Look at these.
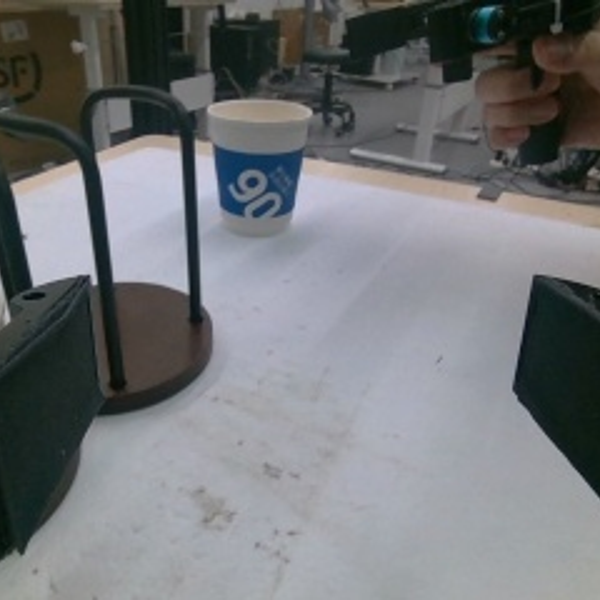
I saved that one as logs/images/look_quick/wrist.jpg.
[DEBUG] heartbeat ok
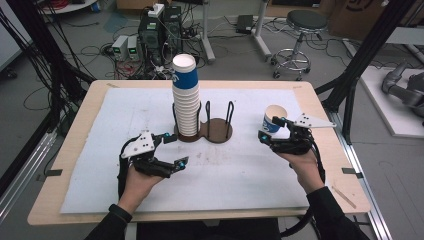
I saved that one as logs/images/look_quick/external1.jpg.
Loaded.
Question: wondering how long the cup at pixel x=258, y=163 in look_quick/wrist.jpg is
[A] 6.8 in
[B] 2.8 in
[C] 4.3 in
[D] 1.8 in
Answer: C

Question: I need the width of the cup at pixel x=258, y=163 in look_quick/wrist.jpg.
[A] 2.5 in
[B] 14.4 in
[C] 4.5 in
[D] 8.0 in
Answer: A

